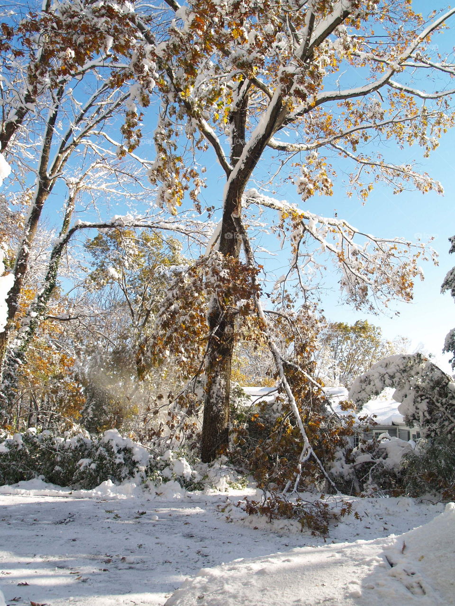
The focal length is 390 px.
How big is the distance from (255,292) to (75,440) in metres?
3.98

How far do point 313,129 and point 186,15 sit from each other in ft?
17.1

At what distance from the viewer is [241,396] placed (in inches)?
449

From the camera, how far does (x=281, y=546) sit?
12.9 feet

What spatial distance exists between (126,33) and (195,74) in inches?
37.8

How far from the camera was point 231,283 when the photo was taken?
6.68m

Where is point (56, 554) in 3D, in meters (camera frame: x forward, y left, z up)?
(3.24, 1.40, -2.07)

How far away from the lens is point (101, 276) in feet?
47.4

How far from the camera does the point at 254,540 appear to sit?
13.5 ft

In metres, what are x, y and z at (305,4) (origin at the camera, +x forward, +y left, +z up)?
(6.88, -1.37, 5.19)

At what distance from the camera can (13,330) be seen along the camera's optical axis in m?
11.0

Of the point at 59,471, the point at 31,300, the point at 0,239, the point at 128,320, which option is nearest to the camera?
the point at 59,471

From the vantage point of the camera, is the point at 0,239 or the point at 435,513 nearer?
the point at 435,513

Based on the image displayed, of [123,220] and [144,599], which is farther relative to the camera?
[123,220]

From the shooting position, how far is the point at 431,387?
7328 millimetres

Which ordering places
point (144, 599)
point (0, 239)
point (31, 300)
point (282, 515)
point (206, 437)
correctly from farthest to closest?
point (31, 300) > point (0, 239) > point (206, 437) > point (282, 515) > point (144, 599)

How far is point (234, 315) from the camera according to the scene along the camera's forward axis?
25.3 feet

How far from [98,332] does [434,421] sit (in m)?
9.96

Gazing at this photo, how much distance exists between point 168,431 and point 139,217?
956 cm

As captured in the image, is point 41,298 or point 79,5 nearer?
point 79,5

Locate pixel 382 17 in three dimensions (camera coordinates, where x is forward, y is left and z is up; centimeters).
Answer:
(789, -309, 570)

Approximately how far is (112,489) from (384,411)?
1886cm

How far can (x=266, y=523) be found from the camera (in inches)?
188
